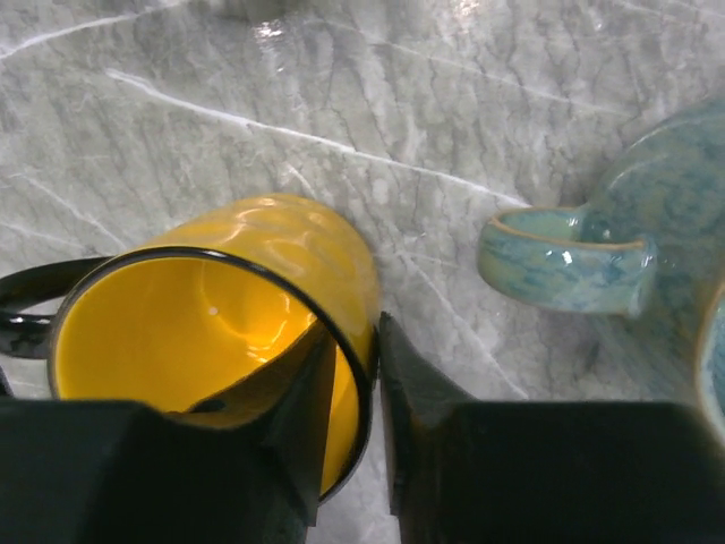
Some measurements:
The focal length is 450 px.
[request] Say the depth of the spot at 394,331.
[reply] 125 millimetres.
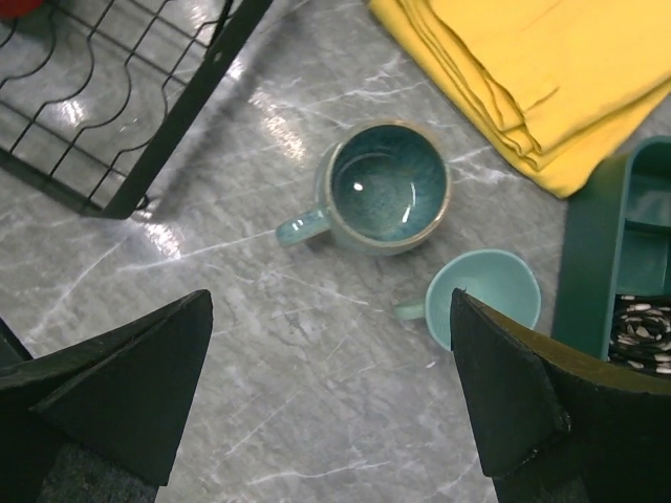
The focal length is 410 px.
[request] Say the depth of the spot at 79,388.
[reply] 76 millimetres.
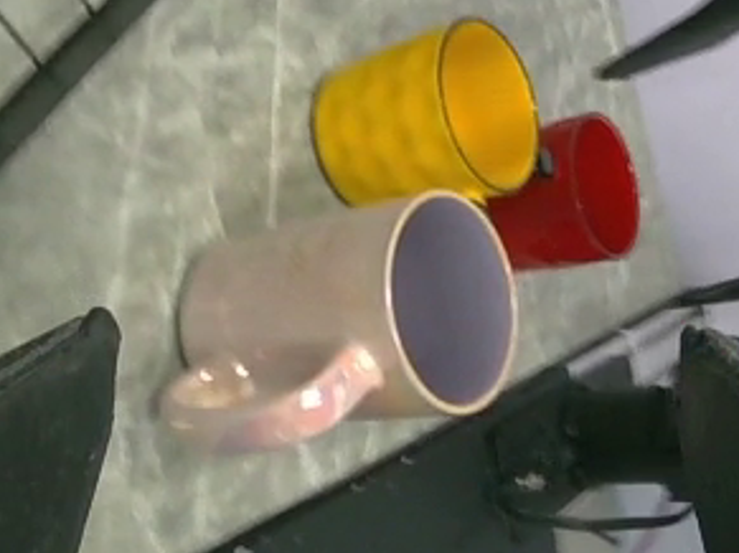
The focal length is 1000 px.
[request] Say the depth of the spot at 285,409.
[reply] 340 millimetres.
